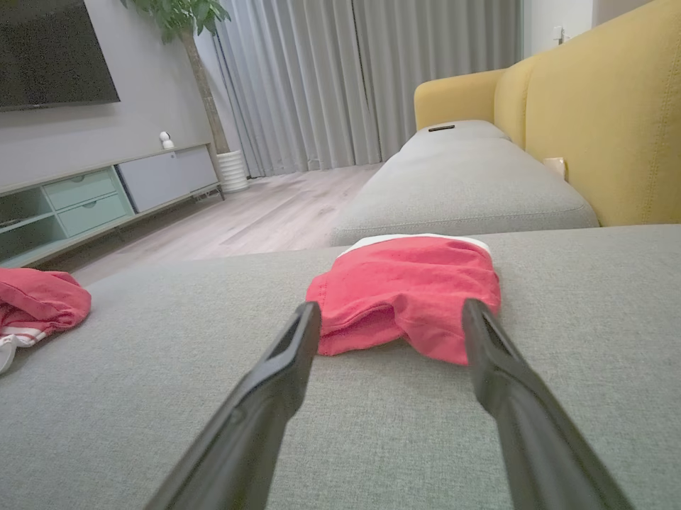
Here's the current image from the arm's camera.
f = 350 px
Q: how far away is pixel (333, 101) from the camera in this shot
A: About 388 centimeters.
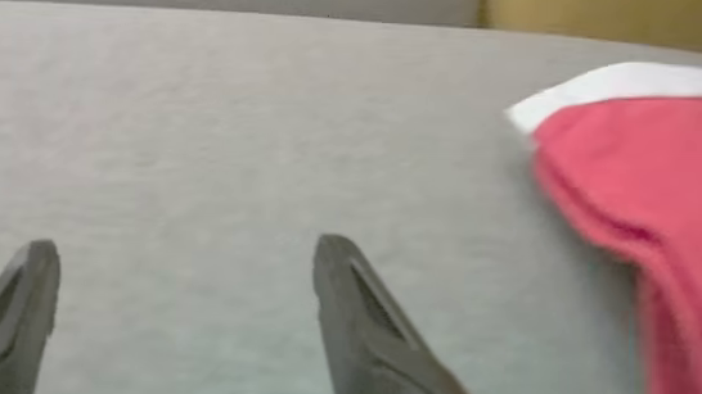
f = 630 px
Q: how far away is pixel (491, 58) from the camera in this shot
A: About 31 centimeters.
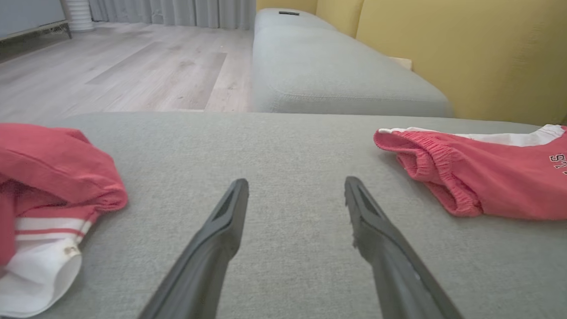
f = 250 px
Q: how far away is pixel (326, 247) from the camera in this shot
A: About 20 centimeters.
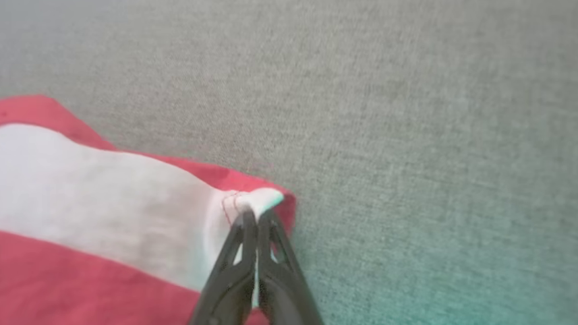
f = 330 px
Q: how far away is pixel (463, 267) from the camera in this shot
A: About 10 centimeters.
